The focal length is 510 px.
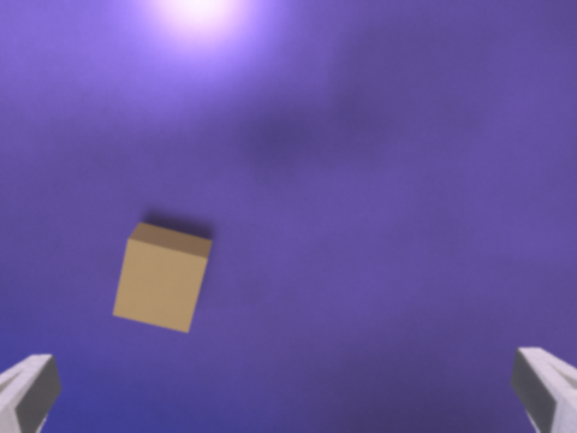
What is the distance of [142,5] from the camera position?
18.4 centimetres

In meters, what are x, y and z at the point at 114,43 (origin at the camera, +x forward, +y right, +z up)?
(0.188, -0.065, 0.065)

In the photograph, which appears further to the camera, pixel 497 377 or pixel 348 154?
pixel 497 377

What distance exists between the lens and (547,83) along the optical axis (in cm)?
20.0

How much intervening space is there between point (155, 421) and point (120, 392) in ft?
0.077

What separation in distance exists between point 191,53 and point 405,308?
144mm

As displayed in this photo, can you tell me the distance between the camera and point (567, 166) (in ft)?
0.696

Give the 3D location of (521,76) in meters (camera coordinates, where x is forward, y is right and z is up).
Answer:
(0.198, 0.090, 0.054)

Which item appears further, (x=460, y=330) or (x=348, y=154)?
(x=460, y=330)

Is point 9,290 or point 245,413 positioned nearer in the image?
point 9,290

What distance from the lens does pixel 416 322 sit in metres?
0.236

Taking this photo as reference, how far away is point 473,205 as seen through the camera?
216 mm

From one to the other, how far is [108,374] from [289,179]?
129 millimetres

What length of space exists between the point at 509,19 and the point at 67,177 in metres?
0.183

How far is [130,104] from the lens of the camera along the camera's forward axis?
7.73 inches

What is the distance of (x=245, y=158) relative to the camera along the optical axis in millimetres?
206

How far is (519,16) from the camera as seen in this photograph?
7.51 inches
